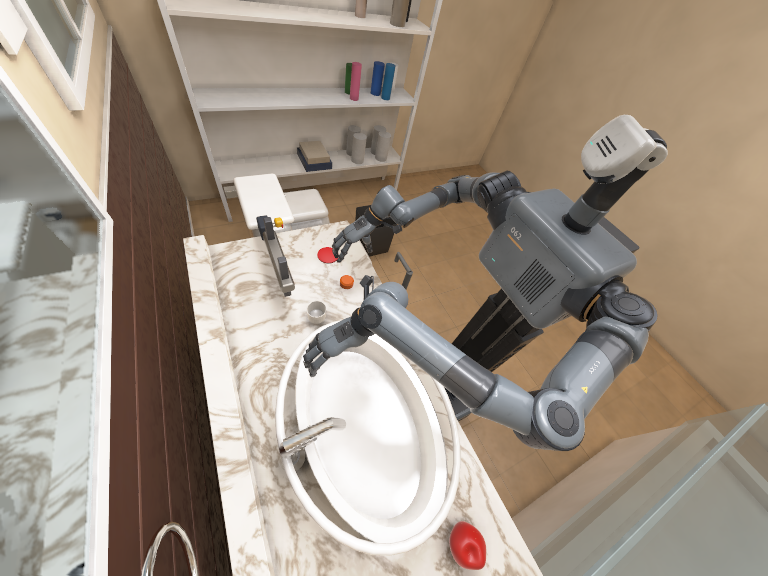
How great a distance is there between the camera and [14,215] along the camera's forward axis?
0.497 meters

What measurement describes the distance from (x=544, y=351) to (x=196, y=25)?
3.039 meters

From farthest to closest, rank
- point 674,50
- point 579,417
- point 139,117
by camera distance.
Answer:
point 674,50
point 139,117
point 579,417

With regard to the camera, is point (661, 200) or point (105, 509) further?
point (661, 200)

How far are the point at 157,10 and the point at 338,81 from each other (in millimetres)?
1075

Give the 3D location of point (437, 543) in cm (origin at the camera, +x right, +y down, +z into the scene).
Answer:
(13.8, 66.1, 76.8)

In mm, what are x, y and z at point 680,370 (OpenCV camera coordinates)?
(2337, 650, 2339)

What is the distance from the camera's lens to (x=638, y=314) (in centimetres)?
56.5

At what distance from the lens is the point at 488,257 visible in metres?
0.856

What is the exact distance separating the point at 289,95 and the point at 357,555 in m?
2.448

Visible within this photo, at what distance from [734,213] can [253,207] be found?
2.890 m

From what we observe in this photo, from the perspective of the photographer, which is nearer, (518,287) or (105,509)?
(105,509)

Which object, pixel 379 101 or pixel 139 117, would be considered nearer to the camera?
pixel 139 117

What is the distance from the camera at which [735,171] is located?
1857 millimetres

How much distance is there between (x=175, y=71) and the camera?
1.837m

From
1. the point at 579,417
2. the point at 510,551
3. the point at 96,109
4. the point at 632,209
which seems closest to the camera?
the point at 579,417

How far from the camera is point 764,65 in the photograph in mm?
1664

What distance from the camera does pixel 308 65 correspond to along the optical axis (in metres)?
2.052

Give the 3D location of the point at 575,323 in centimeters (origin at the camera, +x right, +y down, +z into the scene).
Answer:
(157.4, 29.2, 244.0)

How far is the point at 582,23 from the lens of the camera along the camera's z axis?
7.773 ft

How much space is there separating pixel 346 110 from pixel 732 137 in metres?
2.573

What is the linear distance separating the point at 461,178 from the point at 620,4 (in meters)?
2.429

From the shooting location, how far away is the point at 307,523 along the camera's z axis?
74.7 cm
